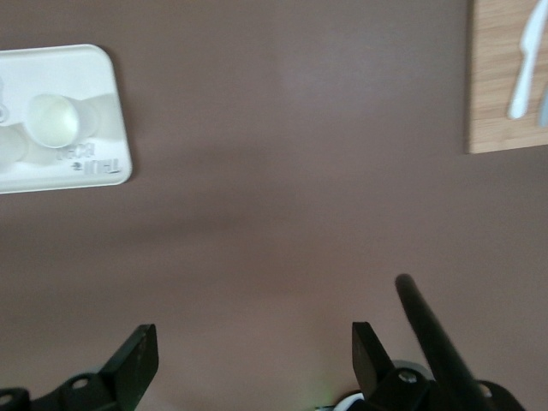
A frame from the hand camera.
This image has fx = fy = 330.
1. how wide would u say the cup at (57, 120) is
8.2 cm
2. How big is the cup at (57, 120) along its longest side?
12.1 cm
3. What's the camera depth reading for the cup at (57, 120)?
54.2 cm
